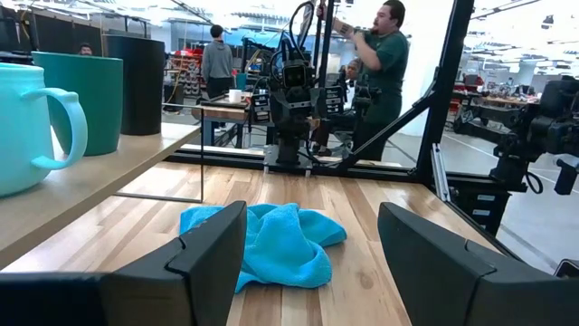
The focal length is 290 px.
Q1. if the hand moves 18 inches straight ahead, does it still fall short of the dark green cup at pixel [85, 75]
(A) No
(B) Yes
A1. A

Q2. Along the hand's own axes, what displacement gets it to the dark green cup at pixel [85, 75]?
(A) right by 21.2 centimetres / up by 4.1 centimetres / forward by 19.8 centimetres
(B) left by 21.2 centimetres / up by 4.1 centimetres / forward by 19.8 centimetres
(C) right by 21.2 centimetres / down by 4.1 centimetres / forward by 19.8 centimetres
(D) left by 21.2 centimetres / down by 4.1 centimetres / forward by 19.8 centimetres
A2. B

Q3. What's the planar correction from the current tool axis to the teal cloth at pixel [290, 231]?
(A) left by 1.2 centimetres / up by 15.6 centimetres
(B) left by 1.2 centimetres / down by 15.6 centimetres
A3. B

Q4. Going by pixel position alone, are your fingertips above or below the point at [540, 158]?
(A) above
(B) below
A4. B

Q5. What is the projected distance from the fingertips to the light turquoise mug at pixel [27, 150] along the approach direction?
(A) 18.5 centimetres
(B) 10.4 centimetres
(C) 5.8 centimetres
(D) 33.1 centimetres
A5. B

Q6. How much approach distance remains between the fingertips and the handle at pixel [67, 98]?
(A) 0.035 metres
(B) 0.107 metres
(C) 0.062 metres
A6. B

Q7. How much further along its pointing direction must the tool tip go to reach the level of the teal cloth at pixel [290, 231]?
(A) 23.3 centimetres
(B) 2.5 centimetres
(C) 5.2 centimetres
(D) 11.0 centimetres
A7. A

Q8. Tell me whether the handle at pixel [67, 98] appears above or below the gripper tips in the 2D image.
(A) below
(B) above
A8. B

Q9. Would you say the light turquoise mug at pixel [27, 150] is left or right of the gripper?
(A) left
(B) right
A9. A

